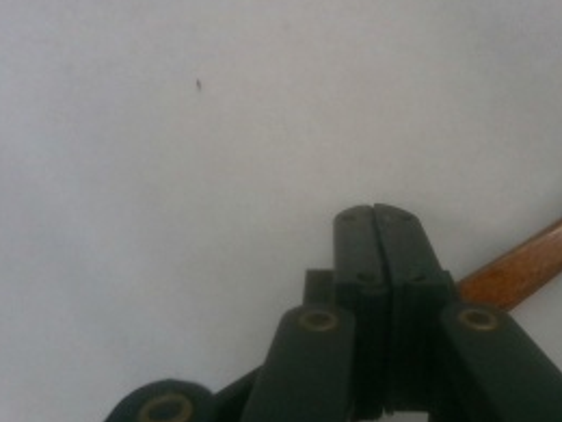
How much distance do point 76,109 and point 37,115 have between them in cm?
1.2

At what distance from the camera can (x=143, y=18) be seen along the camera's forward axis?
0.137 metres

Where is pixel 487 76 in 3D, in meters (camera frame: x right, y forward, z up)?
(0.051, 0.111, 0.033)

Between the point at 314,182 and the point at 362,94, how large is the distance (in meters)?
0.026

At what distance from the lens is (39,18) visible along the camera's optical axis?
5.74 inches

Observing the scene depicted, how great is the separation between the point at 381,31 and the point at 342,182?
0.135 ft

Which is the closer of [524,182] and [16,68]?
[524,182]

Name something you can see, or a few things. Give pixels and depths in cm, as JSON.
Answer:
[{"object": "white table", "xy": [89, 113], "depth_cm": 13.7}]

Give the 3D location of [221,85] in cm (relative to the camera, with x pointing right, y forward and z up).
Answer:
(-1.6, 12.8, 3.4)

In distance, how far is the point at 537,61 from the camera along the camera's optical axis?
4.29 inches

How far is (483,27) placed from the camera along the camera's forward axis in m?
0.113

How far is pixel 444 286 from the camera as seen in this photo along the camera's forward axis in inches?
2.80

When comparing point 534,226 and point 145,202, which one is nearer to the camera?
point 534,226

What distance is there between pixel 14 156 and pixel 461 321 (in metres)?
0.130

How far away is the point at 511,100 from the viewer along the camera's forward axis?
10.9 centimetres

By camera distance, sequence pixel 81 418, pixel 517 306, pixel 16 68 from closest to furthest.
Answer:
pixel 517 306
pixel 81 418
pixel 16 68

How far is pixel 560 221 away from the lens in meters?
0.093

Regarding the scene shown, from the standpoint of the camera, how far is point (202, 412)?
2.19 inches
